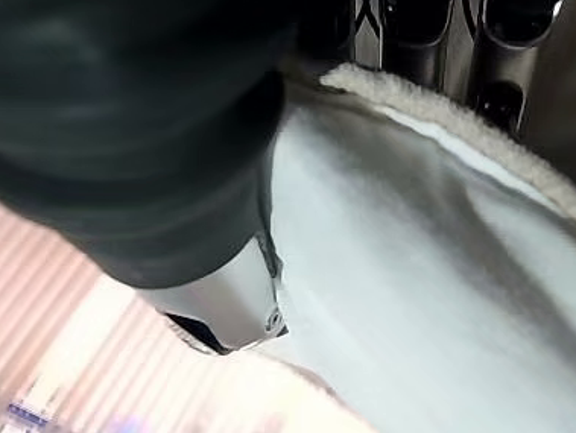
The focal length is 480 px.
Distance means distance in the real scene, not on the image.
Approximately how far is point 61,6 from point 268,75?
3.7cm

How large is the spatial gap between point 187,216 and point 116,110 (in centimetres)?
2.4

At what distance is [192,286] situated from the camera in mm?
108

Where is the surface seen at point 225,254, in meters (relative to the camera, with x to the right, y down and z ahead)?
(-0.013, 0.008, 0.102)

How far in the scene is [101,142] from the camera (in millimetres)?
77

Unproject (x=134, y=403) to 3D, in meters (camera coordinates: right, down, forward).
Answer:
(-0.400, 0.492, 1.267)

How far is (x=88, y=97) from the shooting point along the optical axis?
69 millimetres

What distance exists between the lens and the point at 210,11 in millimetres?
71

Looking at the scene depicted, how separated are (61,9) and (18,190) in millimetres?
38

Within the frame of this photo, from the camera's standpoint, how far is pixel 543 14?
0.101 metres

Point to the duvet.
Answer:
(485, 331)

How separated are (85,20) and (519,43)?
8.5 cm

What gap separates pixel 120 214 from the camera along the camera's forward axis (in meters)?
0.087

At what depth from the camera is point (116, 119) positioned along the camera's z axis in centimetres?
7.3

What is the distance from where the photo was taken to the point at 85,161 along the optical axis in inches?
3.17
